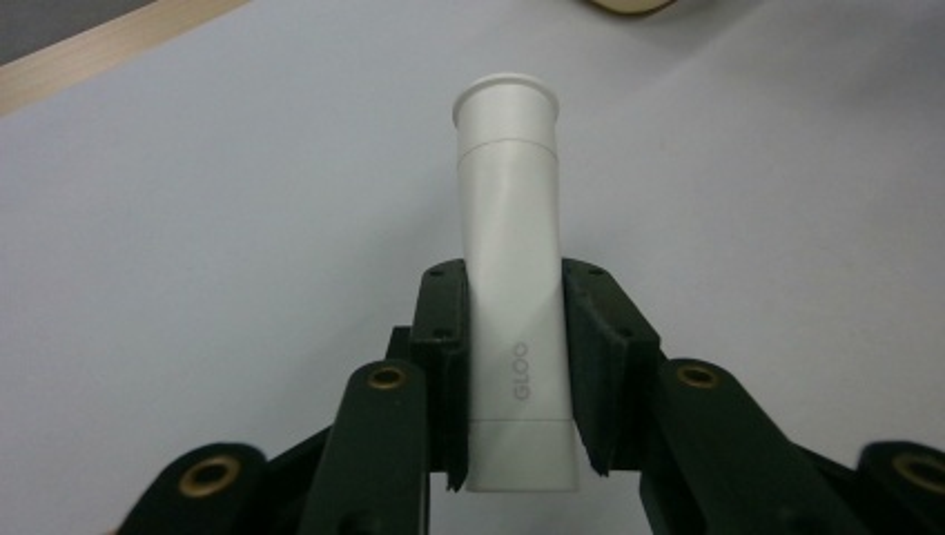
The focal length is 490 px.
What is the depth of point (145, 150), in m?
0.213
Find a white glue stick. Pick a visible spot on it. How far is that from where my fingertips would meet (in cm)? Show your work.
Where the fingertips would meet: at (513, 299), depth: about 11.4 cm
White glue stick: at (507, 168), depth: about 8.9 cm
Ahead = object depth - fingertip depth = 8.9 - 11.4 = -2.5 cm
Right of the fingertips: about -0.3 cm
Down from the fingertips: about -2.6 cm
Straight-line distance = sqrt(ahead^2 + right^2 + down^2) = sqrt((-2.5)^2 + (-0.3)^2 + (-2.6)^2) = 3.6 cm
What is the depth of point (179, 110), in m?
0.228
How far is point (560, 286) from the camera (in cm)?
8.7
